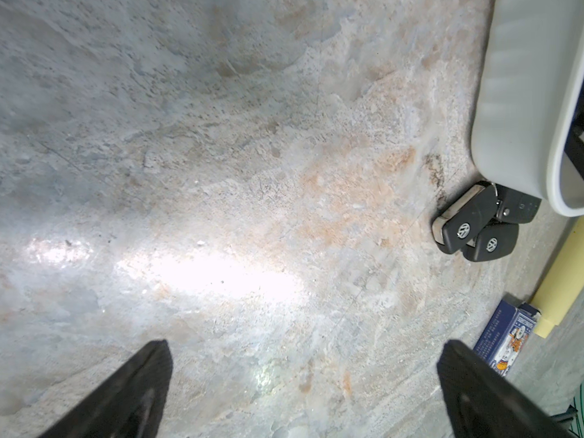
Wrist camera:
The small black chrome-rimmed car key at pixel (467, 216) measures 1.2 inches across.
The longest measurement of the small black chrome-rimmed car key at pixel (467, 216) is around 2.6 inches.
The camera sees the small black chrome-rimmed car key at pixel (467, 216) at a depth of 8.6 inches.
